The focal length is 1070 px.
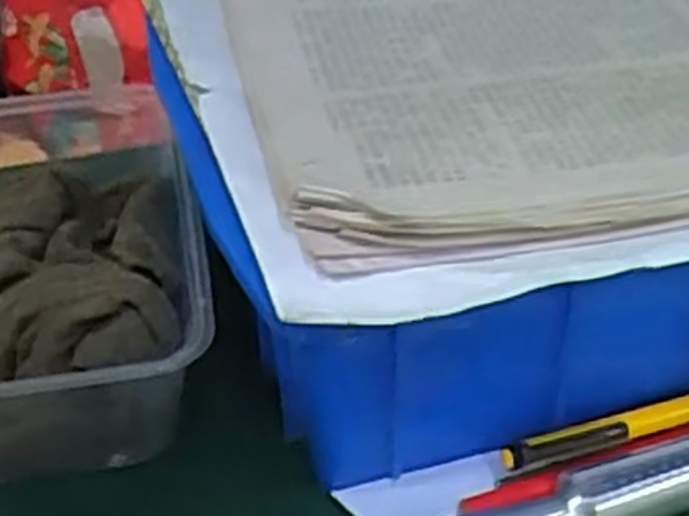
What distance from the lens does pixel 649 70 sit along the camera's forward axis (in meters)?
0.35

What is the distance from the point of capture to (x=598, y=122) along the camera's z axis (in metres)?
0.33

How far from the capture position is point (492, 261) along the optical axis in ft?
0.92

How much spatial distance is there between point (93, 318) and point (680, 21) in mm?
219

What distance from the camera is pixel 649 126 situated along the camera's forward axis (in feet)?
1.07

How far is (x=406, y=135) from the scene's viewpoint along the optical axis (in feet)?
1.07

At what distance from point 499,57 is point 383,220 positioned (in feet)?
0.34

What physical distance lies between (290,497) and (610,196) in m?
0.14

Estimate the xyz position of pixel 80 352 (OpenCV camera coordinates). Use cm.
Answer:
(-8.0, 2.9, 32.2)

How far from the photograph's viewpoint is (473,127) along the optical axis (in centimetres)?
33.2

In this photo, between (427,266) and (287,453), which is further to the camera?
(287,453)

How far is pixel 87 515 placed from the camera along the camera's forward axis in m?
0.35

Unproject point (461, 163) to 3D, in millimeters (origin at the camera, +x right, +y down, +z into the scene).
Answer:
(34, -27, 315)

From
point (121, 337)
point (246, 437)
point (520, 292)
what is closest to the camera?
point (520, 292)

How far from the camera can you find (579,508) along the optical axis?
31.7cm

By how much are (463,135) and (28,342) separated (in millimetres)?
148

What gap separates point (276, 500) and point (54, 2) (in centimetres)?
171.8

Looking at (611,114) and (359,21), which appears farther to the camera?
(359,21)

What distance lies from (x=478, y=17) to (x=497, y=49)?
0.03m

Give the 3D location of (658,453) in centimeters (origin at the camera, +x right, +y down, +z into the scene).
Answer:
(9.6, 6.0, 32.7)

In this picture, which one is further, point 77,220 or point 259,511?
point 77,220

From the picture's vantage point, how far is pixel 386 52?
368mm

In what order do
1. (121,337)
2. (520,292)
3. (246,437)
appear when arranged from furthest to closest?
(246,437)
(121,337)
(520,292)
